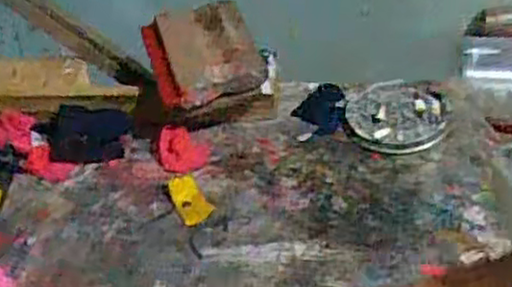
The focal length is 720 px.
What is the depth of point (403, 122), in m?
0.70
